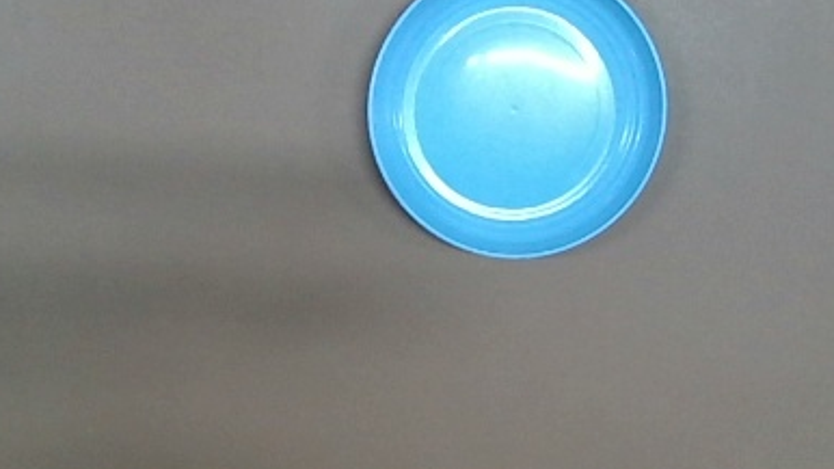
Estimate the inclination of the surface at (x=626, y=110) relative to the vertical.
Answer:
about 70 deg
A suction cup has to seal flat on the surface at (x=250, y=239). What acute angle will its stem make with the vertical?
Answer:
about 0 deg
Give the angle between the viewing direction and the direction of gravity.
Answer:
about 11 deg
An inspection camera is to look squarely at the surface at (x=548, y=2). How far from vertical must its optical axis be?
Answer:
about 17 deg
